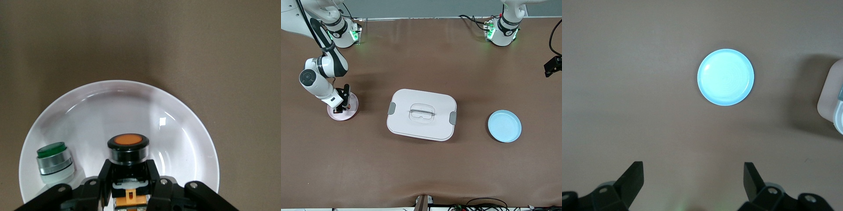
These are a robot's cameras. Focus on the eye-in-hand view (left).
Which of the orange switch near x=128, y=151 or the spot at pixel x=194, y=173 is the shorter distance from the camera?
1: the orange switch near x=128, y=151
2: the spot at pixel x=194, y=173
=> 1
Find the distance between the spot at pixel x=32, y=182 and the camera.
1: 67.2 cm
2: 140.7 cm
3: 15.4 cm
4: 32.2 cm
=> 3
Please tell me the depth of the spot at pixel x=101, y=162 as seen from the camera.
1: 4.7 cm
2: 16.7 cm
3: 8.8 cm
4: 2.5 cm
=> 2
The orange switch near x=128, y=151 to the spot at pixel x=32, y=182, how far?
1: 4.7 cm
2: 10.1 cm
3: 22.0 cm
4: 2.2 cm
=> 2
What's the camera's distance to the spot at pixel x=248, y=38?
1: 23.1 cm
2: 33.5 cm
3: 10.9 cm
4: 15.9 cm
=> 4
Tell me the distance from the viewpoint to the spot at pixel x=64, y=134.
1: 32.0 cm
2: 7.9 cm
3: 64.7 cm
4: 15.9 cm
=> 4
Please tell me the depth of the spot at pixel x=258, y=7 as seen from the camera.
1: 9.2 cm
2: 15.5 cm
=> 2
